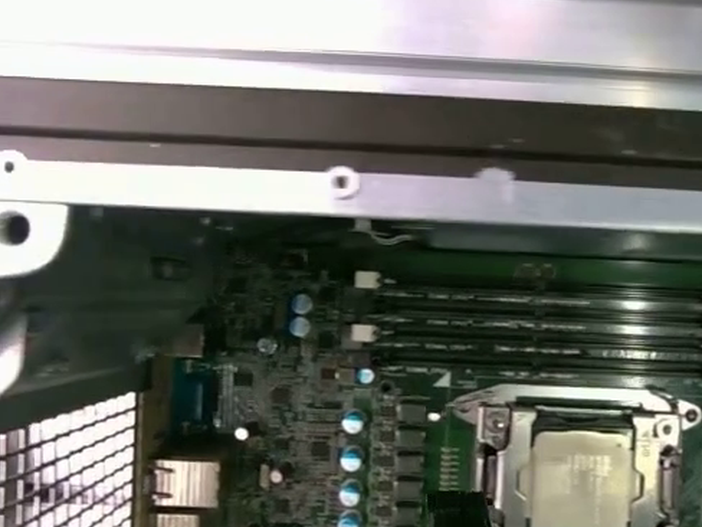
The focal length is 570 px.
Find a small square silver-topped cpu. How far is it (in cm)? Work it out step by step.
Pixel: (580, 470)
Edge pixels: (524, 485), (633, 485)
Apparent span = 633 - 524 = 109 px
Physical span ≈ 4.4 cm
Depth = focal length * physical span / apparent span = 570 * 4.4 / 109 = 23.0 cm
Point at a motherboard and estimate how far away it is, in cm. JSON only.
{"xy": [673, 416], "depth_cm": 23.0}
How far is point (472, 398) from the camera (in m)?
0.233
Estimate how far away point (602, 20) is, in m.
0.261
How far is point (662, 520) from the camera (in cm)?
23.1
